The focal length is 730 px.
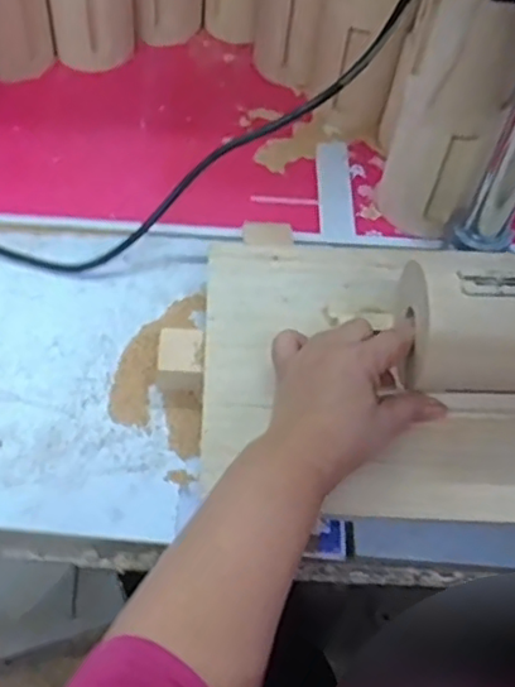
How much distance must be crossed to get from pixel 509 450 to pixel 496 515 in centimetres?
4.4

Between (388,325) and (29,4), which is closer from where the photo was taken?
(388,325)

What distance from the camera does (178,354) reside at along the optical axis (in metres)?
0.493

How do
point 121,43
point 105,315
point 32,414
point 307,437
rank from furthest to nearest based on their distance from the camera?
point 121,43 → point 105,315 → point 32,414 → point 307,437

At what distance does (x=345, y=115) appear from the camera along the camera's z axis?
683 millimetres

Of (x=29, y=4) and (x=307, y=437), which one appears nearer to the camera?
(x=307, y=437)

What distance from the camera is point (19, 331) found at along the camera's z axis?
521 millimetres

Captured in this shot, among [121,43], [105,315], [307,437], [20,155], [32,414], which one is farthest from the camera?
[121,43]

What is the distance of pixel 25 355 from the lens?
50.9 cm

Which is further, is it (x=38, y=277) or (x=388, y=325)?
(x=38, y=277)

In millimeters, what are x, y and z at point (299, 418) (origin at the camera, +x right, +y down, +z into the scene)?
(21, 41, 402)

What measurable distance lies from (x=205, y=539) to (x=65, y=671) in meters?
0.817

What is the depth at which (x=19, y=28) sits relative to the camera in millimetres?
645

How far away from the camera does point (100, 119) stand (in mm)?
645

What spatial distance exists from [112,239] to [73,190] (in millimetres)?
84

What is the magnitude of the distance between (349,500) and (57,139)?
406mm

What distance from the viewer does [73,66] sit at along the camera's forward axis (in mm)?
700

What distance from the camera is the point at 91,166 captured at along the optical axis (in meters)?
0.637

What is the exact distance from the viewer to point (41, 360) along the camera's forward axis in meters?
0.509

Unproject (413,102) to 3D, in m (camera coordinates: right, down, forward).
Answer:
(0.106, -0.168, 0.529)

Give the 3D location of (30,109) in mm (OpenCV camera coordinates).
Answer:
(-210, -215, 658)

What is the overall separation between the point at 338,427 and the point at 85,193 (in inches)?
13.75

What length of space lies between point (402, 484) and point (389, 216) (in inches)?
10.00
